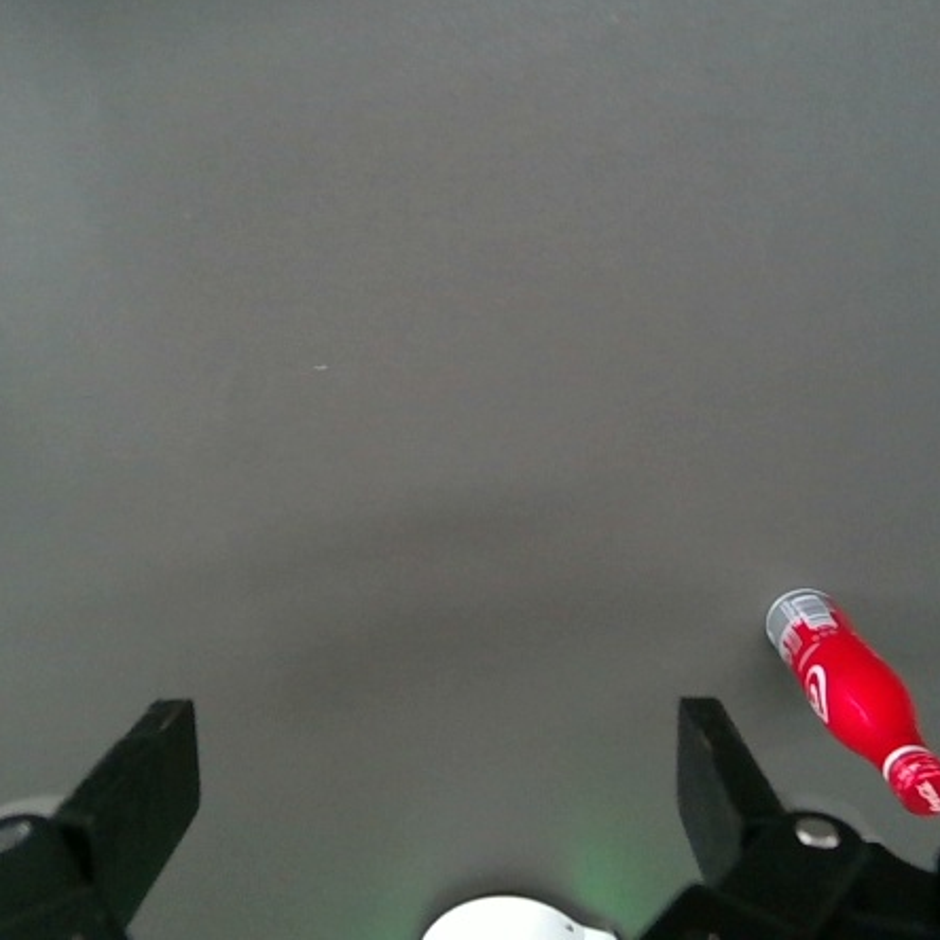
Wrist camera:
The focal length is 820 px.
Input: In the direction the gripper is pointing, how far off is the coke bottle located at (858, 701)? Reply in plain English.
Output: Roughly 292 mm ahead of the tips.
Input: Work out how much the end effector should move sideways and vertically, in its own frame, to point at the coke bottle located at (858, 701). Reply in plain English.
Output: The gripper should go 223 mm right and 138 mm down.
